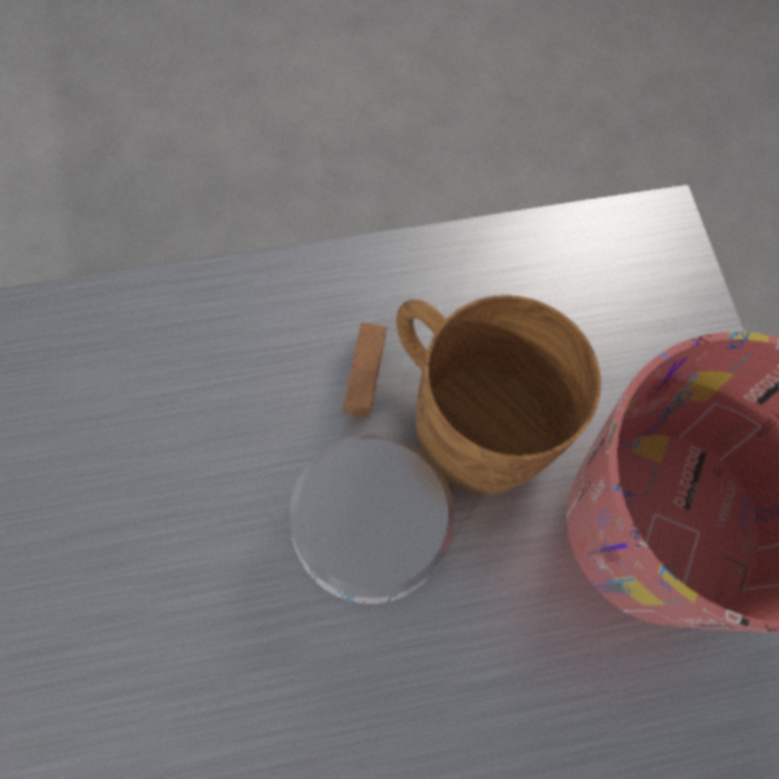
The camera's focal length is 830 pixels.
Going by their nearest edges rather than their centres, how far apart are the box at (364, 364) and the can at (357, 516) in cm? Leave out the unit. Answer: 1.9
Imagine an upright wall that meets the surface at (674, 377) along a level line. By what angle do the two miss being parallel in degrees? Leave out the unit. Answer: 6
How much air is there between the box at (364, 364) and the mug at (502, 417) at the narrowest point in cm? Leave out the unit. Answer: 1.2
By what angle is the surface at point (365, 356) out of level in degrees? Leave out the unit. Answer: 0
